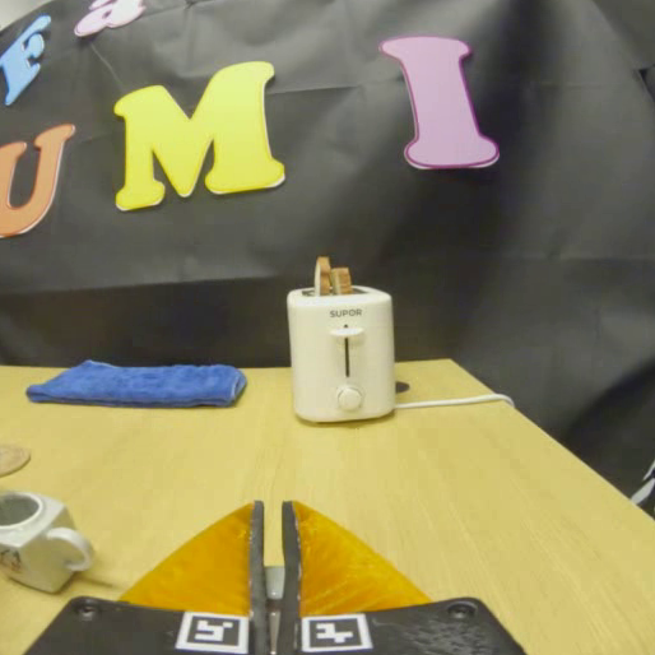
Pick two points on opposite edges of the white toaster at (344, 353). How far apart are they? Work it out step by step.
Physical span ≈ 11.8 cm
Opposite edges: (291, 357), (394, 350)
Span in pixels = √((394 - 291)² + (357 - 350)²) = 103 px
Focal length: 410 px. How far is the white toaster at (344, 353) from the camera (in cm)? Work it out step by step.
Distance = focal length · physical span / span in pixels = 410 · 11.8 / 103 = 47.0 cm
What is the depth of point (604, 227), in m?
0.494
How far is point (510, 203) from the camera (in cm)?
55.3
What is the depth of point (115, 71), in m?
0.705
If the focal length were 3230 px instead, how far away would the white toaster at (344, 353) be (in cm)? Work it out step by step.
Distance = focal length · physical span / span in pixels = 3230 · 11.8 / 103 = 370.0 cm
